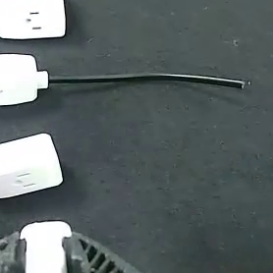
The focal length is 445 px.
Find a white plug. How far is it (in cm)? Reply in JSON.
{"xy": [46, 266], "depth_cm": 12.1}
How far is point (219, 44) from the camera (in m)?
0.29
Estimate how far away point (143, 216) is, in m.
0.24
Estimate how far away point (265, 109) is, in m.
0.27
